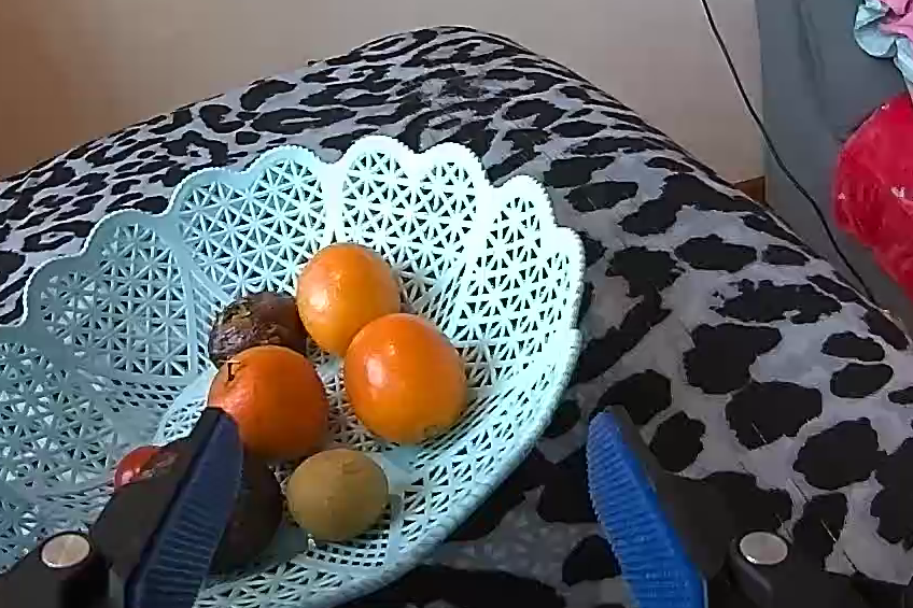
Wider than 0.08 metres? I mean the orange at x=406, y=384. No.
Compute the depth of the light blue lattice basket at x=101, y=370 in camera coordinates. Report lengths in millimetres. Depth: 244 millimetres.
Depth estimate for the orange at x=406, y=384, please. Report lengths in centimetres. Depth: 19.1 centimetres.
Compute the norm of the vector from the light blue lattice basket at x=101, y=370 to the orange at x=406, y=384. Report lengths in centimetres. I'd say 13.5 centimetres.
